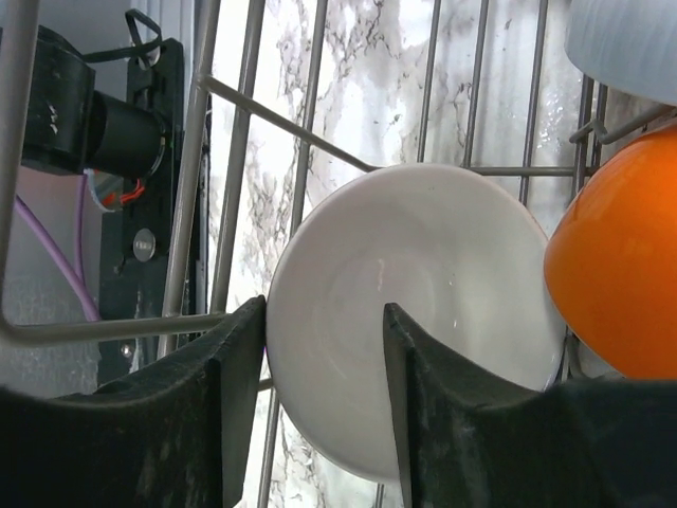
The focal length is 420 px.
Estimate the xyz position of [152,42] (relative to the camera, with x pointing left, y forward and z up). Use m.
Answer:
(0.171, 0.371, 0.194)

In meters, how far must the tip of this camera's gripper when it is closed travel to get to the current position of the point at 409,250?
0.045

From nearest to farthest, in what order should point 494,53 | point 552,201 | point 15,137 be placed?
point 15,137 → point 552,201 → point 494,53

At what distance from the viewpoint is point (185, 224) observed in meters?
0.134

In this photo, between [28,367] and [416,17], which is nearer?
[416,17]

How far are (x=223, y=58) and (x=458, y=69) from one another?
0.680 feet

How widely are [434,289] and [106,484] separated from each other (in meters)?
0.143

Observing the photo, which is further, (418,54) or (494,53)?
(418,54)

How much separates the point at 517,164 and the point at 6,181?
0.227 meters

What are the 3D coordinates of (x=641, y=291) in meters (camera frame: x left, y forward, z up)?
(-0.078, 0.107, -0.009)

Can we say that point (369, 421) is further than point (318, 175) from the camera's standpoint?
No

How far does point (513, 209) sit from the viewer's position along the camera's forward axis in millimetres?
156

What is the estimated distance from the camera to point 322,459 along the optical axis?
280 millimetres

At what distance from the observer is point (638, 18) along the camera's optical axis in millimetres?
107

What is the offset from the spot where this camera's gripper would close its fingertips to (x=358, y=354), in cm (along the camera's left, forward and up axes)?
(-1.2, 1.1, -1.8)

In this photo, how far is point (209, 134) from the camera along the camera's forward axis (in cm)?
35.4

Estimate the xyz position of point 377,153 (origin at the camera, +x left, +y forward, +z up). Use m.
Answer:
(-0.023, 0.276, 0.068)

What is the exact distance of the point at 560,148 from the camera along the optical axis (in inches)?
8.73

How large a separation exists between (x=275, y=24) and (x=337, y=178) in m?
0.144

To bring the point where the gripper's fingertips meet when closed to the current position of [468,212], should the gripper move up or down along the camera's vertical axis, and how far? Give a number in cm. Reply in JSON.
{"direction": "up", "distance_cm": 3.7}

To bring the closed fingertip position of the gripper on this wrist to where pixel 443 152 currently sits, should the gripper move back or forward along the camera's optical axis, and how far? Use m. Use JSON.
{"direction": "forward", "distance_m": 0.104}

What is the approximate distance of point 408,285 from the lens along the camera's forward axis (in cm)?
17.3

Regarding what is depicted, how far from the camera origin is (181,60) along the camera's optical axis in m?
0.375

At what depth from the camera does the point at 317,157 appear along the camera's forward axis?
29.9 cm

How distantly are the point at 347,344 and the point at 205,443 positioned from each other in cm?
8.7

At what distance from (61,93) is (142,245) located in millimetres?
141

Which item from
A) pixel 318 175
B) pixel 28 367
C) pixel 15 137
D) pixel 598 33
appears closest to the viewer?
pixel 15 137
